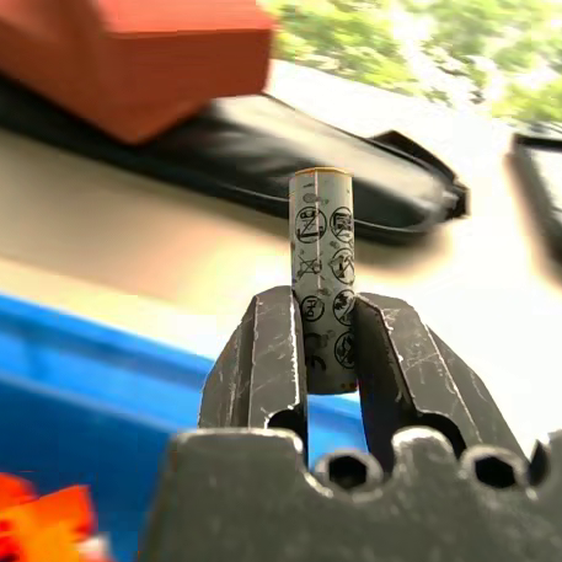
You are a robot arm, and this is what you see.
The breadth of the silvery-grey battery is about 1.3 centimetres.
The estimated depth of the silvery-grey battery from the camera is 9.9 centimetres.
